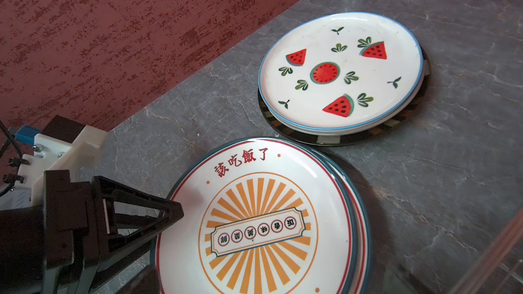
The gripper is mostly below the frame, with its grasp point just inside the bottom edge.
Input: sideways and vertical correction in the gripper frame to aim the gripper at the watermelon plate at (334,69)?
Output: 9.6 cm to the right / 3.5 cm up
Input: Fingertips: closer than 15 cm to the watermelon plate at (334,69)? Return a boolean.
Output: false
